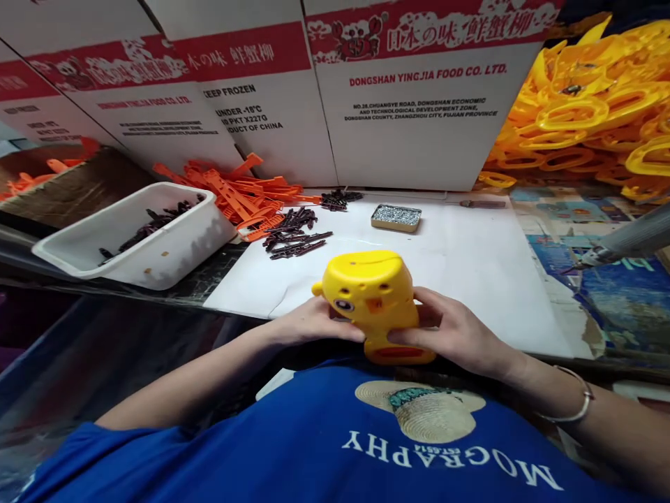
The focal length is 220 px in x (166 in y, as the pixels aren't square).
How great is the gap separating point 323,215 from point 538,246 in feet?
1.336

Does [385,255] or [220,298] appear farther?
[220,298]

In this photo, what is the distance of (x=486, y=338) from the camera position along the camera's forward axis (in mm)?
192

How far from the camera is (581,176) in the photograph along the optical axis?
467 mm

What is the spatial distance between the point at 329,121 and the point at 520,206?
43.9cm

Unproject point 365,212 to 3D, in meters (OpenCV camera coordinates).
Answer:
(0.068, -0.111, 0.473)

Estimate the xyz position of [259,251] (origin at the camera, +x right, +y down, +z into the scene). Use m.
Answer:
(-0.148, -0.001, 0.443)

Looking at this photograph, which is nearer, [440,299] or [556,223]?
[440,299]

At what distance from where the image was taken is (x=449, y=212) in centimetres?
43.9

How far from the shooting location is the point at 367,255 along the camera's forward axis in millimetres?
209

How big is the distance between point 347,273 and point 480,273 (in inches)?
10.75

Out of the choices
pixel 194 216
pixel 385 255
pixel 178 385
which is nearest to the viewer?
pixel 385 255

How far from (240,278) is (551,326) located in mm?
483

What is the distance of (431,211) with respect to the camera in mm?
447

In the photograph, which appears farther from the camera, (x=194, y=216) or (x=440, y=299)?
(x=194, y=216)

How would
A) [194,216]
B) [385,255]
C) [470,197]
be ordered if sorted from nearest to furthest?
1. [385,255]
2. [194,216]
3. [470,197]

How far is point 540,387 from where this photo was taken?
0.179 meters

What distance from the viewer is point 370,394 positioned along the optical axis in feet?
0.669

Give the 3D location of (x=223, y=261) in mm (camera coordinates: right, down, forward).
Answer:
(-217, 26, 444)

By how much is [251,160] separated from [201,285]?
336mm

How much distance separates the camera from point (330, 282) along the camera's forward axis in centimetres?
19.9

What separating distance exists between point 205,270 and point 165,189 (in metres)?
0.230

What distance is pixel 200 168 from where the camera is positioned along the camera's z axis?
0.493m
